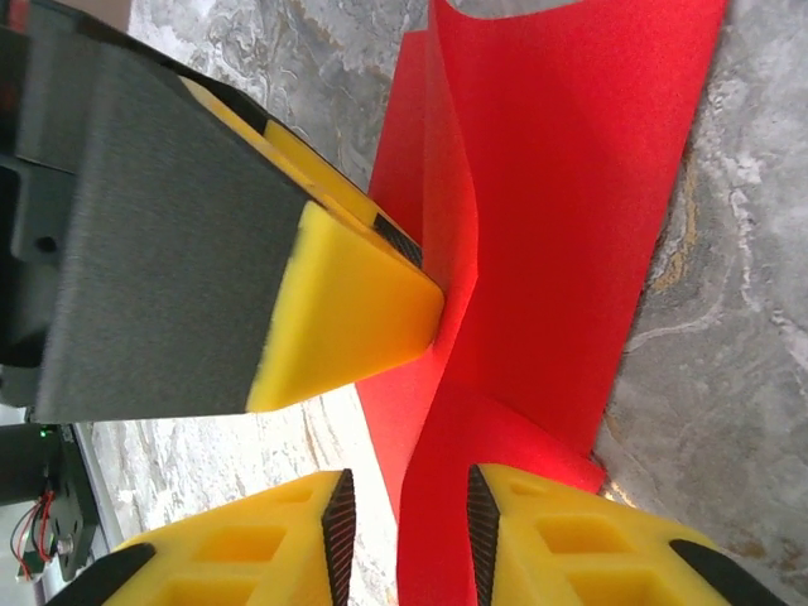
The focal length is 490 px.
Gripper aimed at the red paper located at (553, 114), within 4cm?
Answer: no
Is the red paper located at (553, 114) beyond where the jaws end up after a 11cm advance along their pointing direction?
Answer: no
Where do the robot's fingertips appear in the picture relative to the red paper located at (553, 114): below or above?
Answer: below
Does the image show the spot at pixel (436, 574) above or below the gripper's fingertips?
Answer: below
